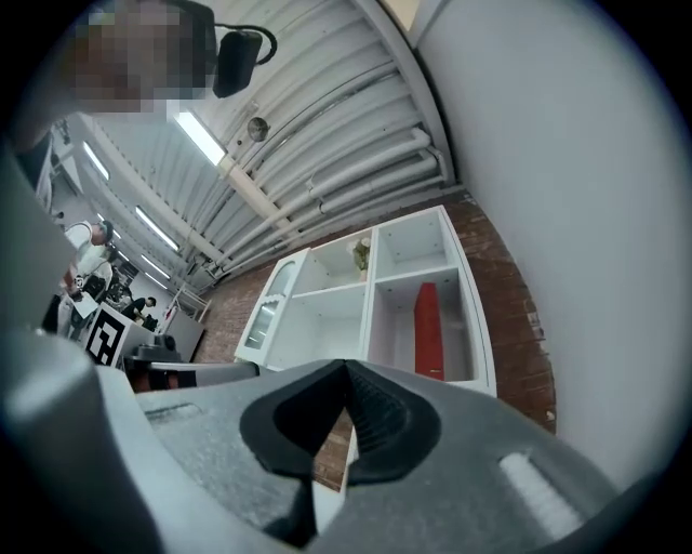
Depth-wise, of the red book located at (428, 330) and pixel (284, 149), the nearer is the red book located at (428, 330).
Pixel (348, 279) lies at roughly 96cm from the camera.
Pixel (231, 183) is at a depth of 152cm.
A straight line from the red book located at (428, 330) to pixel (348, 279) would be 64cm long.
Measured from the camera, pixel (277, 186) sits behind pixel (315, 277) by 82cm.
Of pixel (250, 192) and pixel (311, 199), the lower depth value goes to pixel (311, 199).
